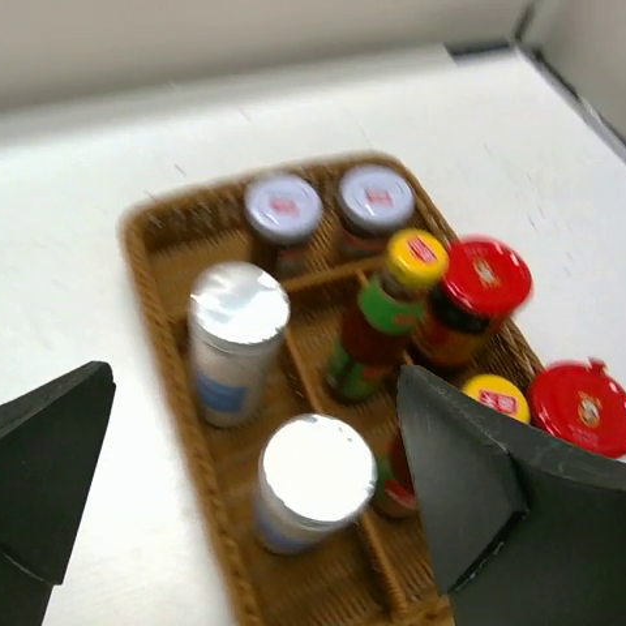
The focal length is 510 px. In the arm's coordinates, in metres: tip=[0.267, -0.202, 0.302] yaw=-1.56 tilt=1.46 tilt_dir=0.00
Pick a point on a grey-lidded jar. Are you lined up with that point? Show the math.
Grey-lidded jar: pixel (377, 205)
Where the gripper would land if lowered vertically: (224, 527)
Error right in the image ≈ 0.116 m
Error up in the image ≈ 0.253 m
Image right, in the arm's axes = (cos(yaw), sin(yaw)) = (cos(-1.56), sin(-1.56)) = (0.011, -1.000)
Image up, in the arm's axes = (-sin(yaw), cos(yaw)) = (1.000, 0.011)
Move = error right × image right + error up × image up = 0.116 × (0.011, -1.000) + 0.253 × (1.000, 0.011) = (0.254, -0.113) m
New position = tip + move = (0.267, -0.202) + (0.254, -0.113) = (0.521, -0.315) m
Length of the move = √(0.254² + (-0.113)²) = 0.278 m
Lined up (within 0.02 m)? 0.278 ≥ 0.02, so no
